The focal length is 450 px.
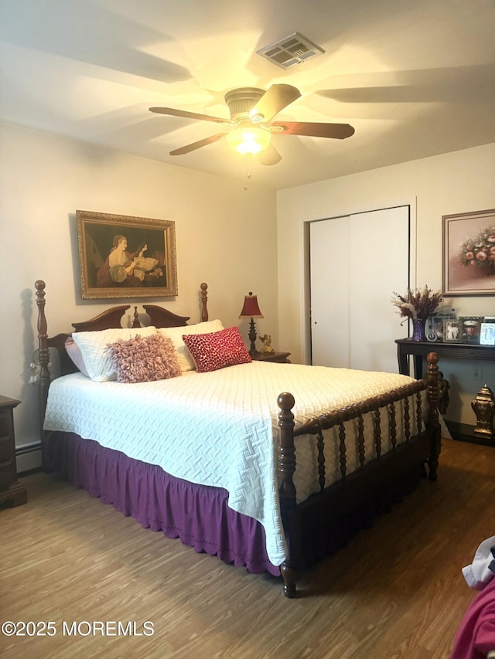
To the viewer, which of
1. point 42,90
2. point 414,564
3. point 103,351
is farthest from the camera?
point 103,351

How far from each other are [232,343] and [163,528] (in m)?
1.66

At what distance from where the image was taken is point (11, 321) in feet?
10.6

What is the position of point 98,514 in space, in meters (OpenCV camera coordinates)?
(-0.92, 1.15, 2.78)

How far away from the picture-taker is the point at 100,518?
107 inches

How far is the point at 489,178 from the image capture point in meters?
3.81

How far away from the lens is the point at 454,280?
4.05 meters

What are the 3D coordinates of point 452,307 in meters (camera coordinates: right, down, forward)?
(1.87, -0.20, 4.09)

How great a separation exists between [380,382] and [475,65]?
6.10ft

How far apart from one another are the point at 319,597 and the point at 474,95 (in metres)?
3.00

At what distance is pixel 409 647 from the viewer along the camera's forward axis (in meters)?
1.66

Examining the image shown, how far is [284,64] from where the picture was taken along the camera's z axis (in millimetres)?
2369

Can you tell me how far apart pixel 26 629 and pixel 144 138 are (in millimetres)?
3184

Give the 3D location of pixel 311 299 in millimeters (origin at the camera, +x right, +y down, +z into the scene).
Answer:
(742, -351, 5215)

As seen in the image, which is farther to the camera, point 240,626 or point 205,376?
point 205,376

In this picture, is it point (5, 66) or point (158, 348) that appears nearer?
point (5, 66)

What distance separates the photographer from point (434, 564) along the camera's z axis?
216 cm

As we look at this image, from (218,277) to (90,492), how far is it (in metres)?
2.45

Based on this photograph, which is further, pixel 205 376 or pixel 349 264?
pixel 349 264

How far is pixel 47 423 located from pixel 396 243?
11.5 ft

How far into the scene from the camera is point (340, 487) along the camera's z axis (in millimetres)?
2229

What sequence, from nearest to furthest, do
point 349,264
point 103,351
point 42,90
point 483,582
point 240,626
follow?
point 483,582 < point 240,626 < point 42,90 < point 103,351 < point 349,264

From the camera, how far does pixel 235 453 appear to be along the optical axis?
2.06 m
